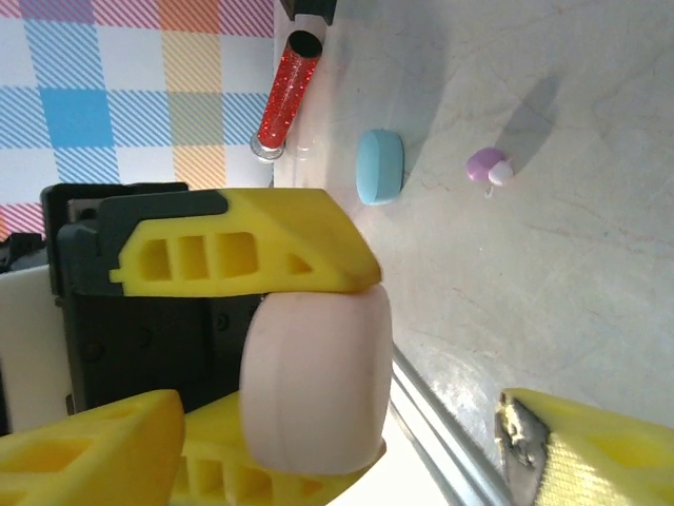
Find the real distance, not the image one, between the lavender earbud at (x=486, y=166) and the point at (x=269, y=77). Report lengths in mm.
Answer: approx. 578 millimeters
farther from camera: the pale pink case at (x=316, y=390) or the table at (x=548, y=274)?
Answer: the table
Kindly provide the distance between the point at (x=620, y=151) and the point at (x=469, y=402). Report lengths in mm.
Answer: approx. 182 millimeters
